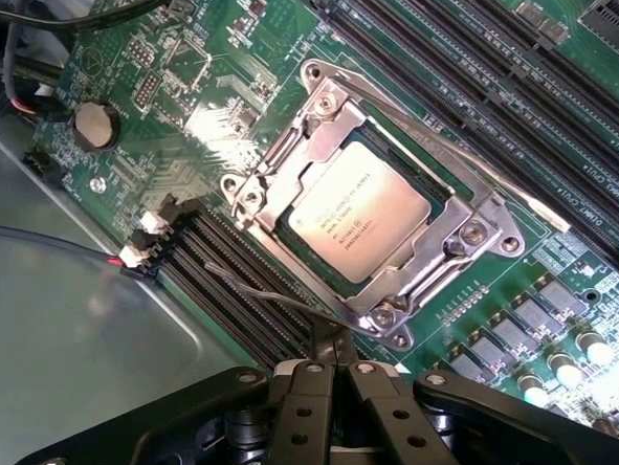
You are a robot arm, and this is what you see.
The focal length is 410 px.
depth of the cpu at pixel <357, 225>
In inches, please.
=> 6.0 inches.
how much deeper in the frame is the spot at <149, 19> than the long socket lever at pixel <466, 155>
In inches, please.
=> 1.0 inches.
how far away is the spot at <64, 183> from the camera in this shot
In inches, please.
=> 7.8 inches.
Could you work out the distance between the long socket lever at pixel <466, 155> and the cpu at pixel <357, 225>, in inches?
=> 1.8 inches.
If I'm looking through this camera, how far away is the spot at <445, 264>, in inches?
=> 5.9 inches.
Give me the range from the camera to the spot at <371, 86>. In inches, please.
=> 5.8 inches.
How far back from the lens is the spot at <109, 226>, in inches?
=> 7.7 inches.
In this image, which is closer: the spot at <51, 218> or the spot at <360, 257>?
=> The spot at <360, 257>.
